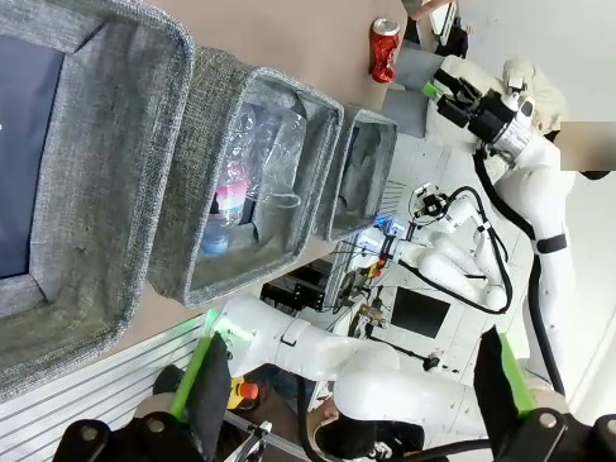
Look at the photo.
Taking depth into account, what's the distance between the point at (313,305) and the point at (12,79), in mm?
2022 millimeters or so.

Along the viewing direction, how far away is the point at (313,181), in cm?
61.4 centimeters from the camera.

